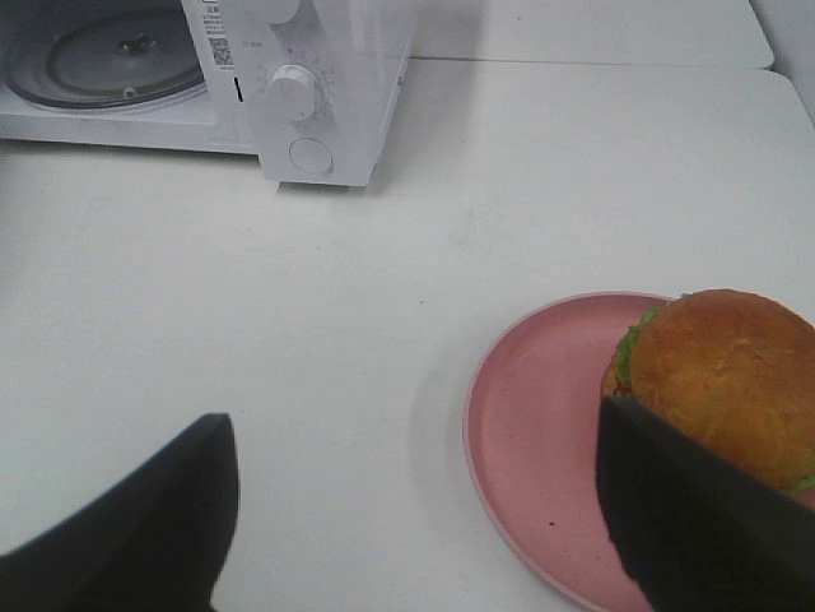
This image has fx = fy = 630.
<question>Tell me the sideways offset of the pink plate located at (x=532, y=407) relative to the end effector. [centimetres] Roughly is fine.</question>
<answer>right 8cm</answer>
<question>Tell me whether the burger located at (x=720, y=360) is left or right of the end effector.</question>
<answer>right</answer>
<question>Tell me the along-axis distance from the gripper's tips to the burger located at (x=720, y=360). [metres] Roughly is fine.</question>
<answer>approx. 0.16m</answer>
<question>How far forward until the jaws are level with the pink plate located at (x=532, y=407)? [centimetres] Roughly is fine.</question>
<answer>approx. 24cm</answer>
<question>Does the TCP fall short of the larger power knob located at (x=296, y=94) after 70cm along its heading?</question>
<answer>no</answer>
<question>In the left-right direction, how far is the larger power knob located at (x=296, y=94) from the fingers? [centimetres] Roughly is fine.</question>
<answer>left 7cm</answer>
